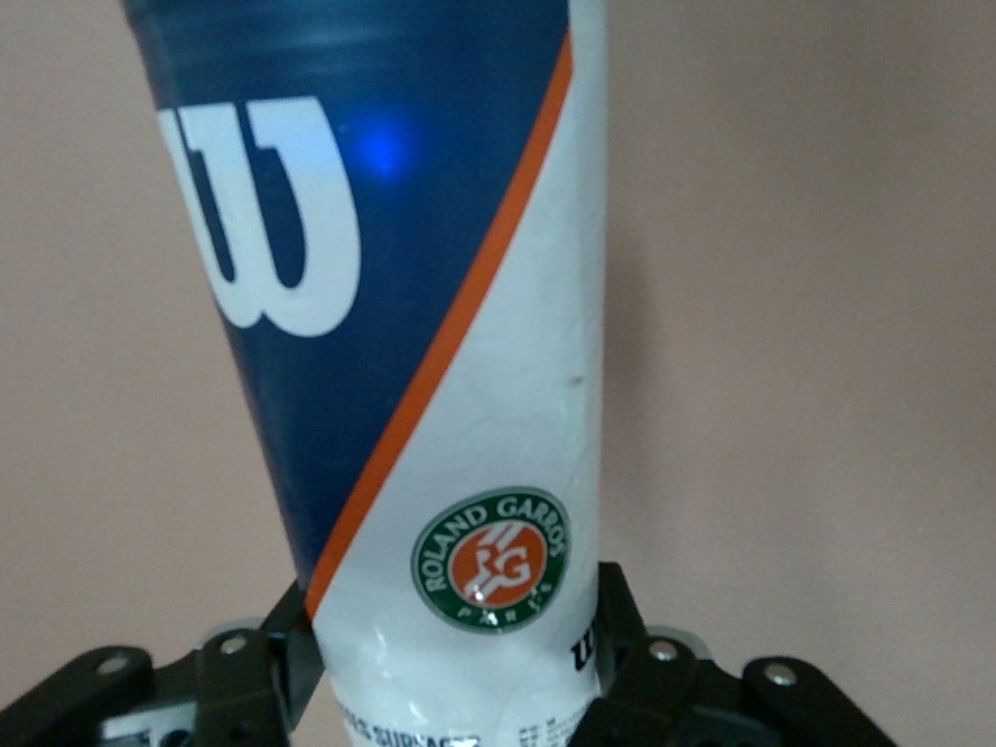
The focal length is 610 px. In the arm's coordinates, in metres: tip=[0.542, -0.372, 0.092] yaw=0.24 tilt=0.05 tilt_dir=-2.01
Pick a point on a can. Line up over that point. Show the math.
Can: pixel (389, 164)
Spot straight below the gripper: (464, 608)
Error right in the picture ~ 0.002 m
Error up in the picture ~ 0.099 m
Picture right, in the arm's axes = (cos(yaw), sin(yaw)) = (cos(0.24), sin(0.24)) = (0.971, 0.238)
Picture up, in the arm's axes = (-sin(yaw), cos(yaw)) = (-0.238, 0.971)
Move = error right * picture right + error up * picture up = 0.002 * (0.971, 0.238) + 0.099 * (-0.238, 0.971) = (-0.022, 0.097) m
New position = tip + move = (0.542, -0.372) + (-0.022, 0.097) = (0.520, -0.275) m
Length of the move = sqrt((-0.022)**2 + 0.097**2) = 0.099 m
Lined up already (within 0.02 m)? 0.099 >= 0.02, so no
